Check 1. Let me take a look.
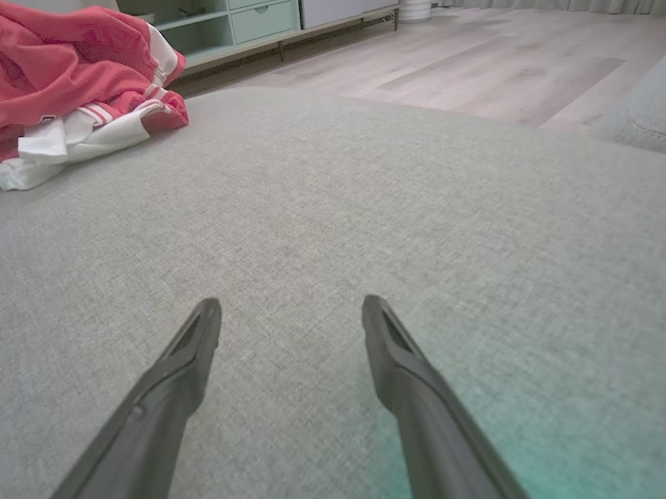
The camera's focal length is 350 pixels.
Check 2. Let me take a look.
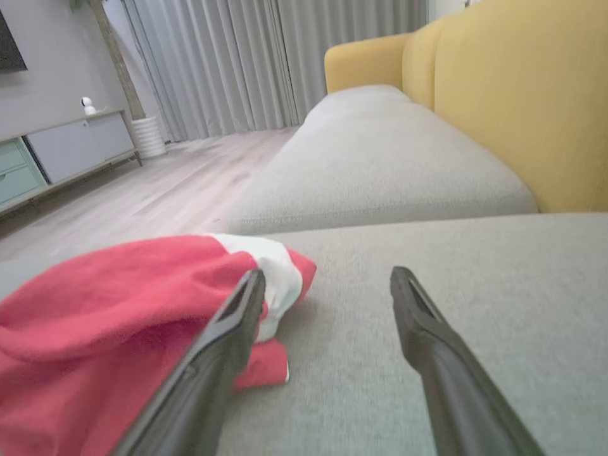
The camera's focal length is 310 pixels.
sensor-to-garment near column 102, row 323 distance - 16.0 centimeters
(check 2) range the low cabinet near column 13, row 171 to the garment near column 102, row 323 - 237.4 centimeters
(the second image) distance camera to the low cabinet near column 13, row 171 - 188.6 centimeters
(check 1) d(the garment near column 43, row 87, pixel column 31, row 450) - 27.5 centimeters
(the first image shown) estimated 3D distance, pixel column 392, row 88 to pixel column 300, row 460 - 174.8 centimeters
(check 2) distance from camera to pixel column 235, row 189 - 185.7 centimeters
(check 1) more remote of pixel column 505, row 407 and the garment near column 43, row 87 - The garment near column 43, row 87
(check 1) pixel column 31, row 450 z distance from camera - 9.2 centimeters
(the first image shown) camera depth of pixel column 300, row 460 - 8.6 centimeters
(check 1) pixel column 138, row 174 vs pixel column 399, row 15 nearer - Pixel column 138, row 174
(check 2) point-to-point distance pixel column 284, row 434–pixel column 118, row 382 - 9.1 centimeters
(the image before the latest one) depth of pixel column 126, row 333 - 12.3 centimeters
